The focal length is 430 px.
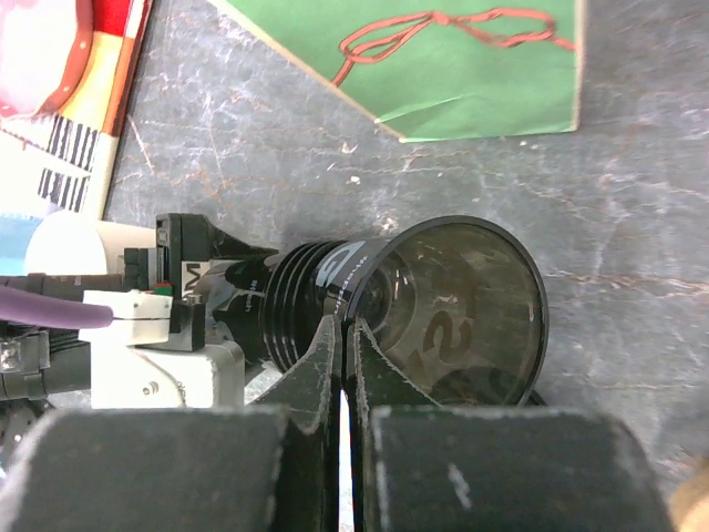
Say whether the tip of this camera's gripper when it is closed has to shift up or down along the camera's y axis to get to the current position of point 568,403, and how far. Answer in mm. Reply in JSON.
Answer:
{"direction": "down", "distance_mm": 64}

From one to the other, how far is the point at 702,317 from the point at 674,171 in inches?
3.26

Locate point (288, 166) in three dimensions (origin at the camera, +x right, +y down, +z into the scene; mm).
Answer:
(-51, -80, 345)

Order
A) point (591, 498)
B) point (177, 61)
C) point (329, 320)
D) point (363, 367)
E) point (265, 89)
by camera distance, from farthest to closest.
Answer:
point (177, 61)
point (265, 89)
point (329, 320)
point (363, 367)
point (591, 498)

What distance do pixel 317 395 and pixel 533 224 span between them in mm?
229

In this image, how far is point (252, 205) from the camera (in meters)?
0.361

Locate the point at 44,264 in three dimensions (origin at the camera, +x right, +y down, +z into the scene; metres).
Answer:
(-0.218, -0.002, 0.304)

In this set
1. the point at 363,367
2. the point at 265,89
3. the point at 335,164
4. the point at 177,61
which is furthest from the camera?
the point at 177,61

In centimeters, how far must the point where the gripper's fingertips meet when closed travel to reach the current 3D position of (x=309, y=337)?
6.0

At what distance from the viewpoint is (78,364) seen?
0.194 metres

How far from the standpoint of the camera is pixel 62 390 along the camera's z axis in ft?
0.654

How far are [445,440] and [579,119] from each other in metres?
0.281

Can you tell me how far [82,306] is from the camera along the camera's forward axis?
12.5 cm

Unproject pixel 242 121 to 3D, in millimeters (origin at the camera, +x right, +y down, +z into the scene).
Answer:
(-93, -122, 363)

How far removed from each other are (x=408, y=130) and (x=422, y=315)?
0.134 meters

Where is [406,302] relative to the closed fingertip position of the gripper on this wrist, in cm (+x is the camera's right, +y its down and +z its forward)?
(2.7, -0.4, 5.4)

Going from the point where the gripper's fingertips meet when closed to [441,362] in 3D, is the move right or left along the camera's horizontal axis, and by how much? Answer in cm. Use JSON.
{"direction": "right", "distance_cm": 4.2}

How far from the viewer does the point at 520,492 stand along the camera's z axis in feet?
0.100

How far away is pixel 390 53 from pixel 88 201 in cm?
37.4

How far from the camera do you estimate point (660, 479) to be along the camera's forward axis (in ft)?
0.811

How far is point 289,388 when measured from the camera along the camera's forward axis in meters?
0.087

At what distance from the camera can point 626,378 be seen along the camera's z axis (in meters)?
0.253

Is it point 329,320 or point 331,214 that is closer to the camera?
point 329,320

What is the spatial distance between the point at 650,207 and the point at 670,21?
103mm

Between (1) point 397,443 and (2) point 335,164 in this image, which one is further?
(2) point 335,164

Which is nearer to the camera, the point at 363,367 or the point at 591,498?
the point at 591,498

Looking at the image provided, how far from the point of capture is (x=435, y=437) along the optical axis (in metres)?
0.033
